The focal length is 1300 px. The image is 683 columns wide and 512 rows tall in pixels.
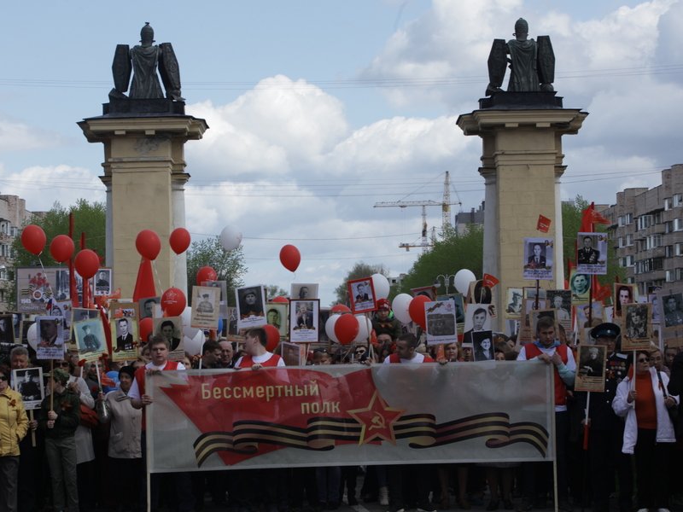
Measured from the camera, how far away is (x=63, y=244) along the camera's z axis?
20.0 metres

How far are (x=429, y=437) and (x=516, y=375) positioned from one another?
44.1 inches

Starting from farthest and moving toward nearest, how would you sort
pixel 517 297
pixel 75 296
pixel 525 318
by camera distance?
pixel 517 297 > pixel 75 296 > pixel 525 318

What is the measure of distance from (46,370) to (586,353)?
6.27 m

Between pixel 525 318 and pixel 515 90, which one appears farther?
pixel 515 90

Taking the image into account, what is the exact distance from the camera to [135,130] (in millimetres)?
31066

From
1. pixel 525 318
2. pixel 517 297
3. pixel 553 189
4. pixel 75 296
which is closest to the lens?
pixel 525 318

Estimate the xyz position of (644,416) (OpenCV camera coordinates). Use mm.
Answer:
(3253, 1721, 14038)

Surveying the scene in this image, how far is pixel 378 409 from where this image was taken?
540 inches

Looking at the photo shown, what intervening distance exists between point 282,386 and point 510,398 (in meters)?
2.41

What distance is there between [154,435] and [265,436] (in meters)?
1.16

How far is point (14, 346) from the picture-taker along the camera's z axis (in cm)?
1617

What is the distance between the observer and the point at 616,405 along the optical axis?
45.5ft

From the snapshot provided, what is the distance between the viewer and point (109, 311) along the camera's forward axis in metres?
18.6

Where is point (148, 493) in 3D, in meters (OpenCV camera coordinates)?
(-1.97, 2.43, 13.30)

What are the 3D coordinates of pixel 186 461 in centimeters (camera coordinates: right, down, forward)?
(-162, 215, 1362)

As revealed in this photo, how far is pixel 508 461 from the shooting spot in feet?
44.8

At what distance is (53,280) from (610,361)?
449 inches

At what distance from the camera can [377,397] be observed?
45.0 feet

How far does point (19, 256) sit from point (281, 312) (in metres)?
58.7

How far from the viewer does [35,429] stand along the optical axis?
14469 mm

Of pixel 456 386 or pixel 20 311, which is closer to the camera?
pixel 456 386

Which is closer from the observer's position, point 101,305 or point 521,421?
point 521,421
